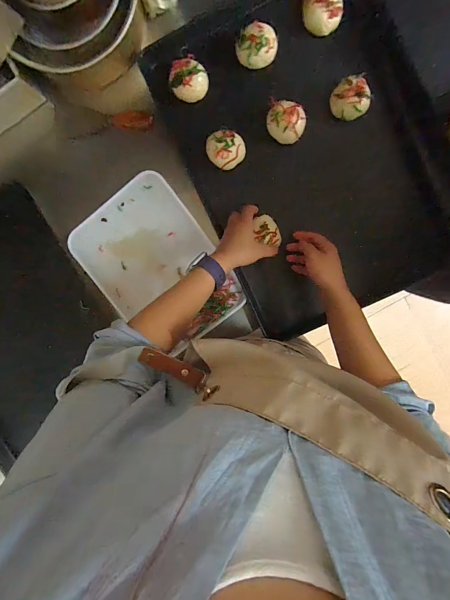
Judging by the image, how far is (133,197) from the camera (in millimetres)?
576

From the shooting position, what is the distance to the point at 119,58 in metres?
0.553

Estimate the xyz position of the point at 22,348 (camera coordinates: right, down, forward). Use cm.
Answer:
(-49.4, 11.8, 71.5)

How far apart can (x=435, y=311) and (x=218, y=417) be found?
1.492 m

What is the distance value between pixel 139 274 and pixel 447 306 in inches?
55.31

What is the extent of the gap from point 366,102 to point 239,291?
1.319ft

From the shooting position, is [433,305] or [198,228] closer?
[198,228]

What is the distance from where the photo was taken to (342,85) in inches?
20.58

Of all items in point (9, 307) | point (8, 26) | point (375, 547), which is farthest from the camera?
point (9, 307)

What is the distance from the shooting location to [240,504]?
0.576 feet

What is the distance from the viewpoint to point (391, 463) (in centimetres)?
19.9

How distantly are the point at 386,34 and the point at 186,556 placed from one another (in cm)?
74.4

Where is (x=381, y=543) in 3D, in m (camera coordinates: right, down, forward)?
(0.089, 0.139, 0.167)

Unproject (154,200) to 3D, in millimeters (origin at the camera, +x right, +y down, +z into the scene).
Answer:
(-137, -195, 574)

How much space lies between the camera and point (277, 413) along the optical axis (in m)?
0.233

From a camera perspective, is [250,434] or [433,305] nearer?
[250,434]

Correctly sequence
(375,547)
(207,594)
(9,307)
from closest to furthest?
1. (207,594)
2. (375,547)
3. (9,307)

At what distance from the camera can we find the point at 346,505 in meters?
0.183

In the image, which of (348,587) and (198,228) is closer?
(348,587)

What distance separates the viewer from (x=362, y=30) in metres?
0.513

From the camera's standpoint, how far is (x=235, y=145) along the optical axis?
21.00 inches

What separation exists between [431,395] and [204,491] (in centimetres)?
165.0

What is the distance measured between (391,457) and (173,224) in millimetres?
505
